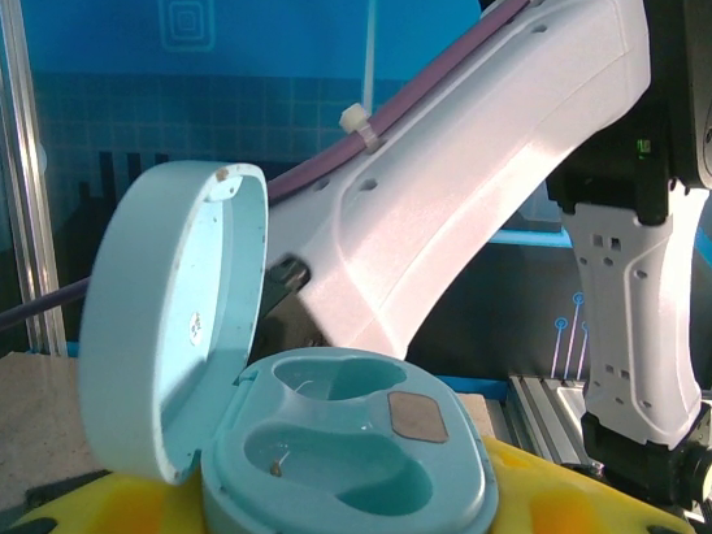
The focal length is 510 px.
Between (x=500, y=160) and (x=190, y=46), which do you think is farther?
(x=190, y=46)

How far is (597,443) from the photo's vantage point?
0.405 m

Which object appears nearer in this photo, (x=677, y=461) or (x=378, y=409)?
(x=378, y=409)

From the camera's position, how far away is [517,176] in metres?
0.184

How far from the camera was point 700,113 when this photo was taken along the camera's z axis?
0.734ft

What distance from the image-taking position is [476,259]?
2.315ft

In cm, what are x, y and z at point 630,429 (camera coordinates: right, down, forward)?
(20.3, 12.0, 37.3)

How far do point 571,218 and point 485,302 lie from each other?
16.85 inches

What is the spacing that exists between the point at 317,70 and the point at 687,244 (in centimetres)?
51.3

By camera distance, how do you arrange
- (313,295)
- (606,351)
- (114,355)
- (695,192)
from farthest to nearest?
(606,351) → (695,192) → (313,295) → (114,355)

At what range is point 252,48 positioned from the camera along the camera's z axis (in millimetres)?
672

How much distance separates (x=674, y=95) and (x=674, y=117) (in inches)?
0.41

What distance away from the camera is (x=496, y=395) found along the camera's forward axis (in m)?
0.724

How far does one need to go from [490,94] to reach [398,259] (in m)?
0.067

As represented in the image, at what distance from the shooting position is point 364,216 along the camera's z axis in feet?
0.494

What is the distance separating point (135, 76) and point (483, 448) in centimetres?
75.8

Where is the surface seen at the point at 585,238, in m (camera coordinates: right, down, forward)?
(0.136, -0.017, 0.303)

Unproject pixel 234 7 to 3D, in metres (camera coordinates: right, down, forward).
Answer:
(-0.159, -0.338, 0.661)

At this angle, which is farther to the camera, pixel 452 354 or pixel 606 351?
pixel 452 354

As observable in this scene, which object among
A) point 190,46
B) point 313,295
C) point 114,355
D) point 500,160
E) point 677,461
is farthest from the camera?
point 190,46

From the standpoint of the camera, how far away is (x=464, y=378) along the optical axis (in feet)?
2.458

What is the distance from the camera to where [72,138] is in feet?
2.382

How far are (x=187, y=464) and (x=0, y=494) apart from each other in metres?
0.532
